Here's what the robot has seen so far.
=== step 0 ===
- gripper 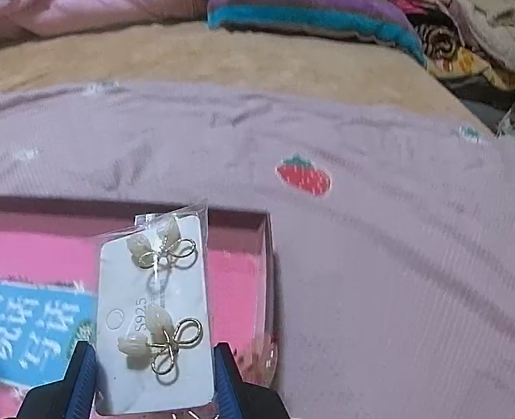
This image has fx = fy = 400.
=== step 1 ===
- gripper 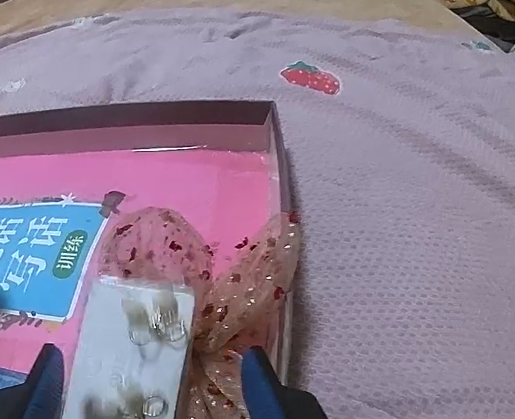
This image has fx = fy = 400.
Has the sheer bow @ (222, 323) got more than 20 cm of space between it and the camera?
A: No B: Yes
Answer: A
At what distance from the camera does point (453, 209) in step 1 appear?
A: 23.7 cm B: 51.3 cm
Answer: A
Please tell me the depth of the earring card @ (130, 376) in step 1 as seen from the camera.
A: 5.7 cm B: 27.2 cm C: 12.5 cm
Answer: C
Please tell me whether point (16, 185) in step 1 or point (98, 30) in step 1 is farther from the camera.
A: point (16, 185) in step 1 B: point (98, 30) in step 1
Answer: B
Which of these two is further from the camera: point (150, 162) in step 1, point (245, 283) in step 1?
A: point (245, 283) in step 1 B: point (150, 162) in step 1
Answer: B
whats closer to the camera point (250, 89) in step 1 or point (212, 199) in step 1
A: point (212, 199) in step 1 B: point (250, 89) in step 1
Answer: A
